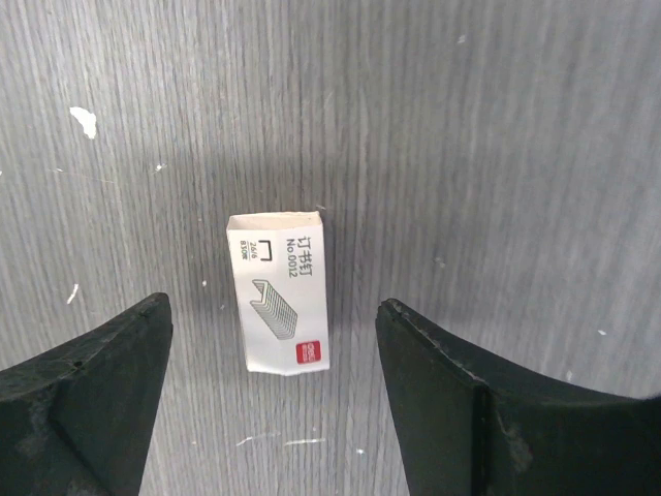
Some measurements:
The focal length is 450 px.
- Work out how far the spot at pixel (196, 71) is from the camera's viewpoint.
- 0.134 m
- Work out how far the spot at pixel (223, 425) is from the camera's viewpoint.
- 0.187 m
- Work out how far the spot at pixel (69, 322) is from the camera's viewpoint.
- 0.163 m
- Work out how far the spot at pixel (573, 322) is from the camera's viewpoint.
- 0.179 m
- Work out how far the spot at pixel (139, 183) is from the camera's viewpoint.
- 0.145 m
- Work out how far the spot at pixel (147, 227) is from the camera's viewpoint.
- 0.151 m
